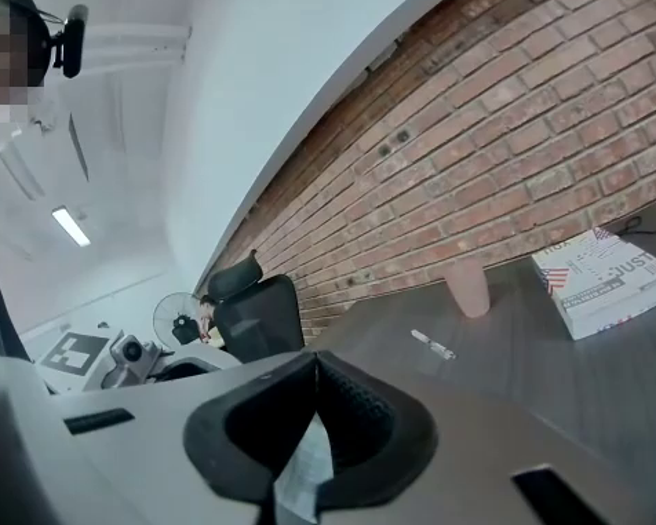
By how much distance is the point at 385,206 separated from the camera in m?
0.661

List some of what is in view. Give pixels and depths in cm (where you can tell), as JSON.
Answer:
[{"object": "pouch", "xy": [302, 465]}, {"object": "brick wall", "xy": [500, 135], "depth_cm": 37.2}]

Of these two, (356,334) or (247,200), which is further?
(247,200)

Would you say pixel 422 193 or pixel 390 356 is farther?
pixel 422 193

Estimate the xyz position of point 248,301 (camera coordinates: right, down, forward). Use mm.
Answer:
(-376, 187, 946)

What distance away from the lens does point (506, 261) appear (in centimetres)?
47.3

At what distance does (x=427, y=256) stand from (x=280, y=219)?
75.1 centimetres

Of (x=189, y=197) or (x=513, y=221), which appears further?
(x=189, y=197)

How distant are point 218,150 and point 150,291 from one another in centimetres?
403.4

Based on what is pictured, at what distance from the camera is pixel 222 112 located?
2.767 feet

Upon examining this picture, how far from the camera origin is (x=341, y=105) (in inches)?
23.91

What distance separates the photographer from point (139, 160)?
199.5 cm

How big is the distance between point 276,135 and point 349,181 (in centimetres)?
31.9

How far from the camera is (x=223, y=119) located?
0.855 meters

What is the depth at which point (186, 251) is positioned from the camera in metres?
2.501

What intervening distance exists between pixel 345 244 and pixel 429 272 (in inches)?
13.49

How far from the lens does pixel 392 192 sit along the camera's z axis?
0.627 m

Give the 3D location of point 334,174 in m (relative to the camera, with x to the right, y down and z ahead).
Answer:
(0.025, -0.333, 0.743)
